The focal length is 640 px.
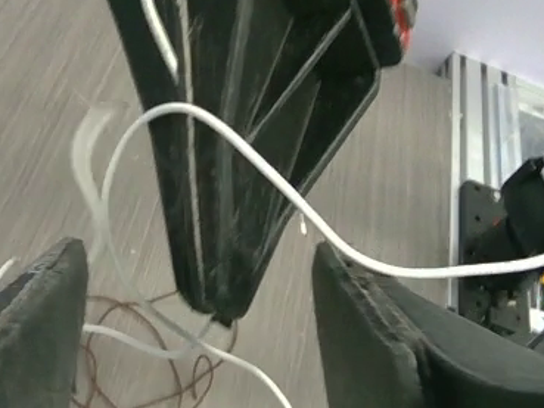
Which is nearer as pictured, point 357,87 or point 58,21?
point 357,87

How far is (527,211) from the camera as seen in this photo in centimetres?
55.1

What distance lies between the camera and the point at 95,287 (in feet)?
1.645

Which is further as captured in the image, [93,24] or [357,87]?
[93,24]

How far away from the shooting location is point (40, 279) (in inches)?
4.37

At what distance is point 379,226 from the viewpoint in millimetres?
639

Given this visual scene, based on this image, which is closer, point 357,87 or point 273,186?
point 273,186

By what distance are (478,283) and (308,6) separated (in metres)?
0.522

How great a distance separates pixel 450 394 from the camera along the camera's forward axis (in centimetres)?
7.0

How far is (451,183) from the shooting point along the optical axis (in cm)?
70.6

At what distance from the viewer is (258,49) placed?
0.144 m

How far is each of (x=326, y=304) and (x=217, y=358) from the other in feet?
1.280

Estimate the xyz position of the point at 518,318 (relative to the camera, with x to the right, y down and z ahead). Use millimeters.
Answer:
(228, 106, 619)

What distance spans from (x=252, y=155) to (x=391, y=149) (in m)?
0.587

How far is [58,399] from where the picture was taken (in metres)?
0.114

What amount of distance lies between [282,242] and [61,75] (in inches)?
10.46

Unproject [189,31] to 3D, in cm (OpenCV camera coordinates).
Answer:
(-1.7, -3.6, 13.1)
